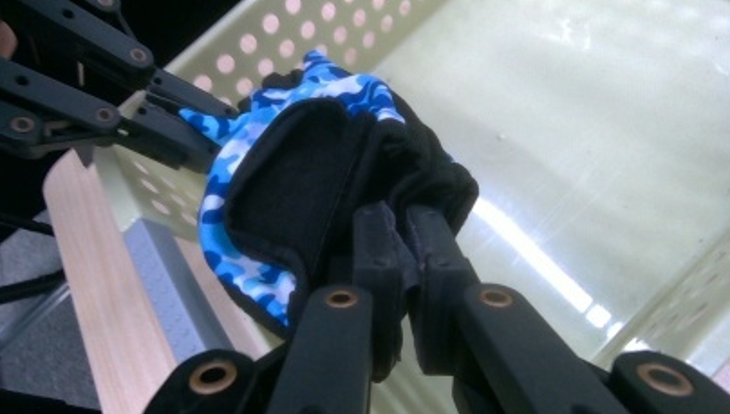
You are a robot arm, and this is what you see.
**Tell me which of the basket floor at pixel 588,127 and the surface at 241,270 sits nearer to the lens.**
surface at 241,270

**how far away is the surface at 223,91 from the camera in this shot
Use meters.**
0.201

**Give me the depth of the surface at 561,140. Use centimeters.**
19.3

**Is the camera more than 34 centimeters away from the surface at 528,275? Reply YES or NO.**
NO

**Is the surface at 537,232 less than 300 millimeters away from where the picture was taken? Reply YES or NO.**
YES

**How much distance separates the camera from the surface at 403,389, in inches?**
6.5

